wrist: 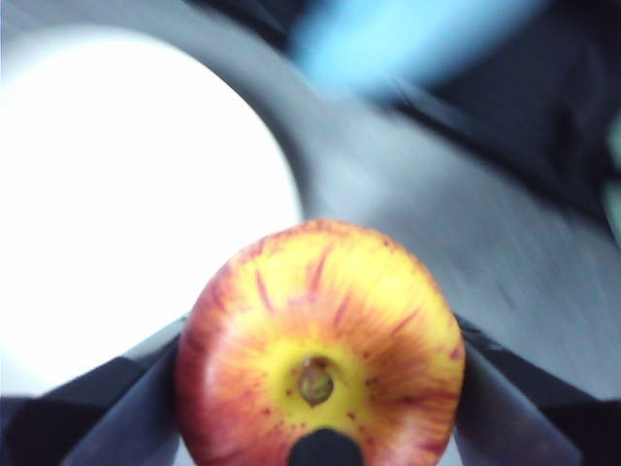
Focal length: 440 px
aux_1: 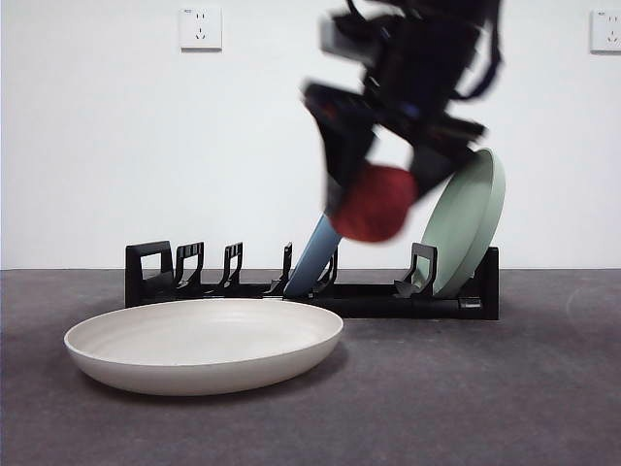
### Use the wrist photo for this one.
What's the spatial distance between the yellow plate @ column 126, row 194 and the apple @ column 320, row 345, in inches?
7.5 inches

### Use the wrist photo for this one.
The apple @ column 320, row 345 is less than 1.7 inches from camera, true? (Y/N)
N

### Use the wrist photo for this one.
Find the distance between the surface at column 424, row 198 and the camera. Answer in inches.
9.6 inches

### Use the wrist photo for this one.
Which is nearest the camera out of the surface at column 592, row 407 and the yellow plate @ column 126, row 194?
the surface at column 592, row 407

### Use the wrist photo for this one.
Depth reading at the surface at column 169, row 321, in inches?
9.2 inches

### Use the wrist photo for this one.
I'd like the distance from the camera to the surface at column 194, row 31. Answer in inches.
10.1 inches

